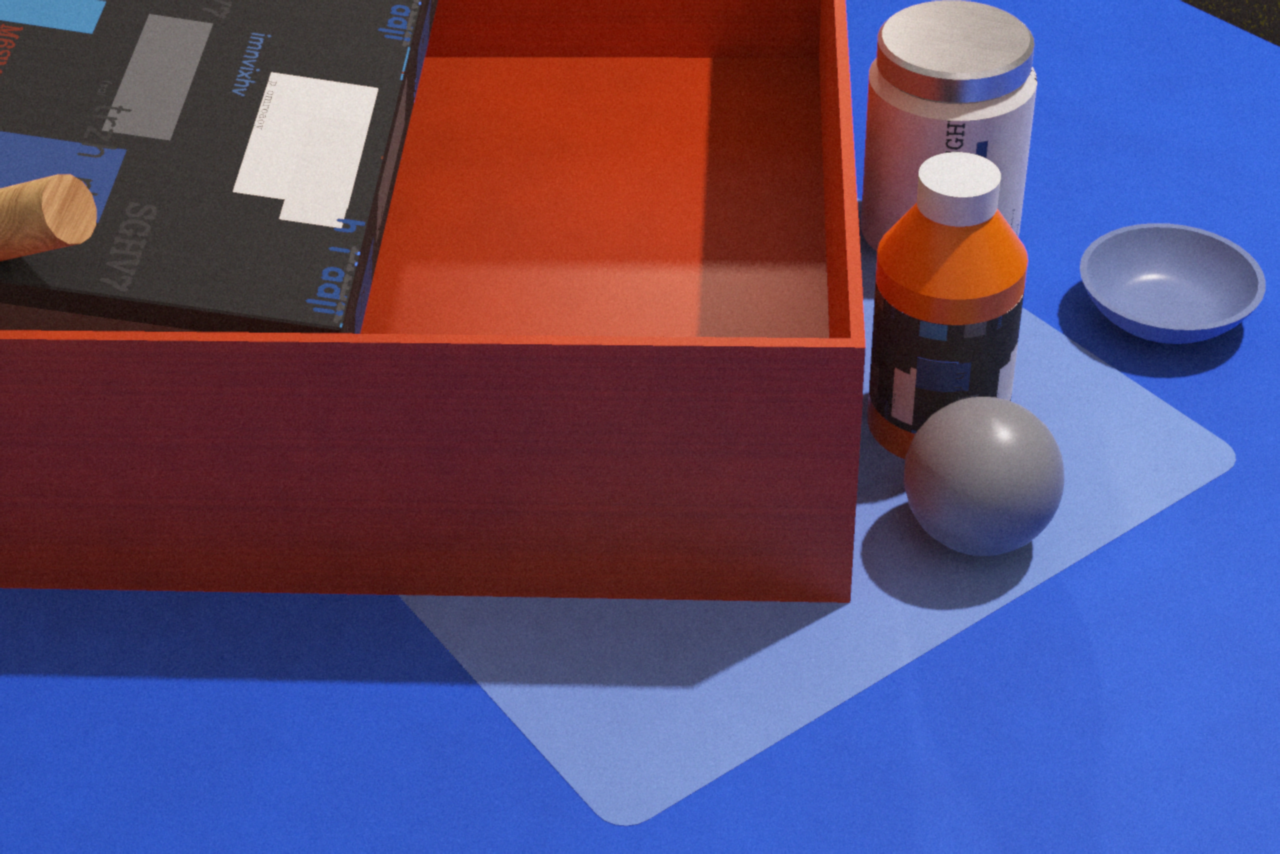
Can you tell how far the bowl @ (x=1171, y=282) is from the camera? 34.0 inches
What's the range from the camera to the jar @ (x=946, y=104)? 32.3 inches
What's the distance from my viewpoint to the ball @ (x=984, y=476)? 27.6 inches
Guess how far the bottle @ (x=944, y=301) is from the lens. 28.7 inches
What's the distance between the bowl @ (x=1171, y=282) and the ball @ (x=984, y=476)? 8.4 inches
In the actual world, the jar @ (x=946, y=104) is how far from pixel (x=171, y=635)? 15.0 inches
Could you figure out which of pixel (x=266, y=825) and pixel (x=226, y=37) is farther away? Pixel (x=226, y=37)
